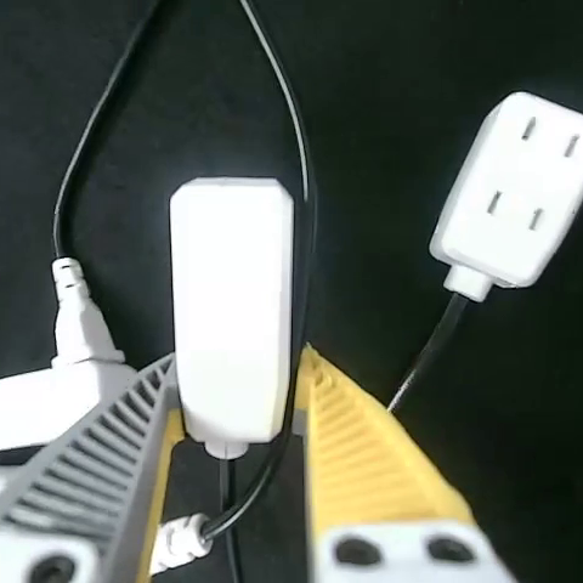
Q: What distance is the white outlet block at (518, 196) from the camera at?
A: The white outlet block at (518, 196) sits about 6.1 inches away.
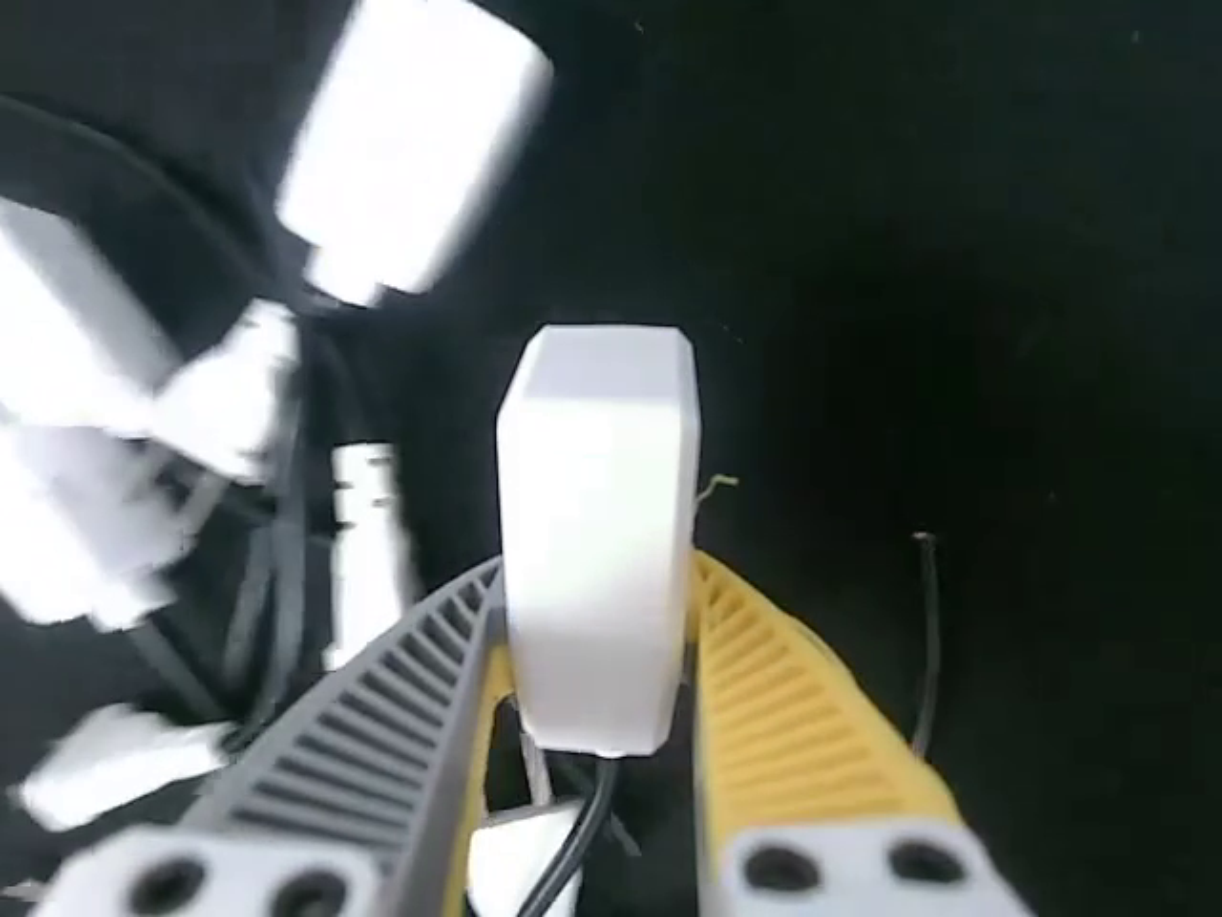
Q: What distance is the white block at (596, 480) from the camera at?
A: The white block at (596, 480) sits about 4.0 inches away.
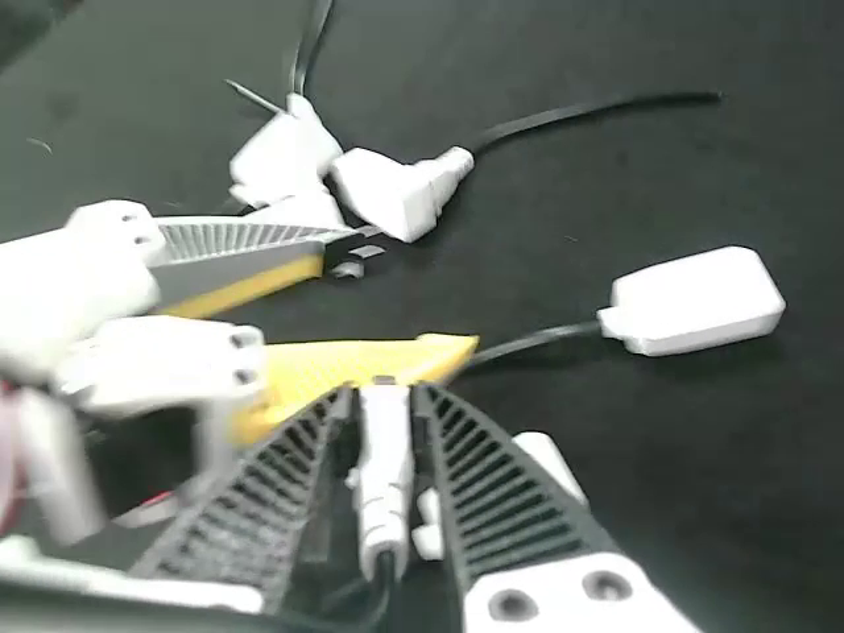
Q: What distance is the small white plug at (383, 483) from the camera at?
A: The small white plug at (383, 483) sits about 4.4 inches away.
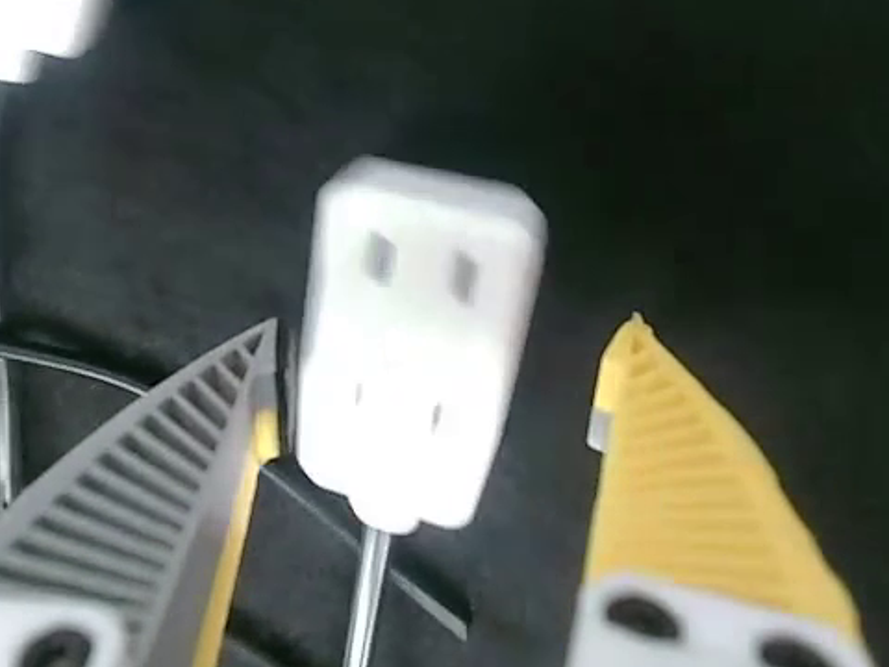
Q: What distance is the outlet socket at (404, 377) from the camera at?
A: The outlet socket at (404, 377) sits about 5.0 inches away.
